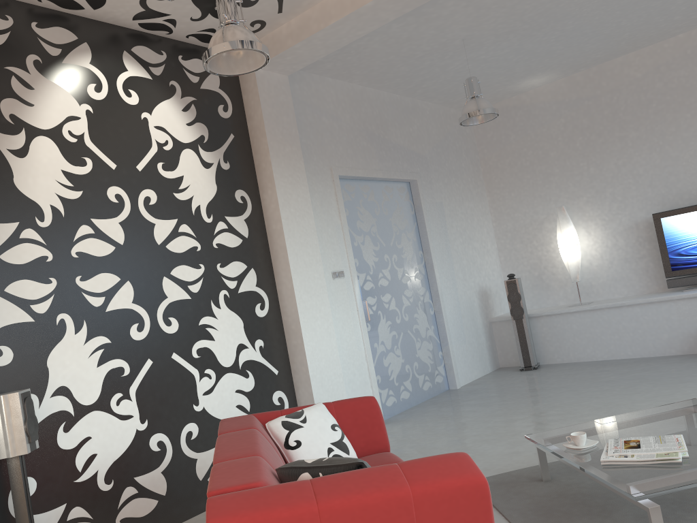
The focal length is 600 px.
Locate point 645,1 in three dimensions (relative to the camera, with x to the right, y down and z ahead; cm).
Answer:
(280, -245, 569)

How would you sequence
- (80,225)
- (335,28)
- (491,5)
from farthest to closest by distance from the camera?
(491,5), (335,28), (80,225)

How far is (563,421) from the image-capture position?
479 cm

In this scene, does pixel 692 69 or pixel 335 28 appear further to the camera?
pixel 692 69

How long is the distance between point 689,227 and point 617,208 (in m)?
0.88

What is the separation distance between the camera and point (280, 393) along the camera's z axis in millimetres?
4908

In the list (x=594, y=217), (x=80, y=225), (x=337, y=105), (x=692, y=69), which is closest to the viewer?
(x=80, y=225)

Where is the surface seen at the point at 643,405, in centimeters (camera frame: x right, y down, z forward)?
(235, 115, 481)

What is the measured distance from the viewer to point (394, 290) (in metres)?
6.52

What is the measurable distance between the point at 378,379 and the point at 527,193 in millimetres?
3604

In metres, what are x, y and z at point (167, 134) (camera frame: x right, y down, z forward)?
(-1.35, -0.95, 4.50)

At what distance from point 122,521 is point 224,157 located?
274 centimetres

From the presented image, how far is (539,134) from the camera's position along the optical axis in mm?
7925

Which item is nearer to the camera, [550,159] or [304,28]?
[304,28]

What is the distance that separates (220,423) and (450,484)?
1673 millimetres

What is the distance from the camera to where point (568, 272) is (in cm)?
783

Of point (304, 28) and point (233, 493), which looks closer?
point (233, 493)

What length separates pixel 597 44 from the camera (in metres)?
6.65

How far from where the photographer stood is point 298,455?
10.3ft

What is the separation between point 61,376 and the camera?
361cm

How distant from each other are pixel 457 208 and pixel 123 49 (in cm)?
461

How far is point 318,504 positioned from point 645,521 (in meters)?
1.79

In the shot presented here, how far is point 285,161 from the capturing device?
16.9 ft
